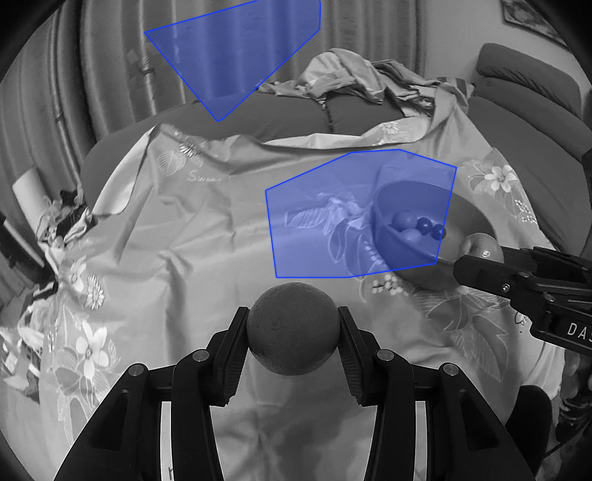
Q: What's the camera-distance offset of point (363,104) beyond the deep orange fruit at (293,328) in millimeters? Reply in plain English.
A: Point (363,104) is 483 millimeters farther back.
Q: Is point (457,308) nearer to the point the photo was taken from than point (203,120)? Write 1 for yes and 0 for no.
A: 1
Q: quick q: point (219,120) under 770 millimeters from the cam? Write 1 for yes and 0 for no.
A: 1
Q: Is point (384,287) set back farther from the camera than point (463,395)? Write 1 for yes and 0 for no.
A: 1
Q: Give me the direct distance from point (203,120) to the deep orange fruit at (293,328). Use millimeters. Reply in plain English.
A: Roughly 601 millimeters in a straight line.
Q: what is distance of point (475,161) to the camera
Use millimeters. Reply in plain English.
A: Roughly 525 millimeters from the viewpoint.
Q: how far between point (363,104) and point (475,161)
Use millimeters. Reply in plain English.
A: The distance is about 413 millimeters.
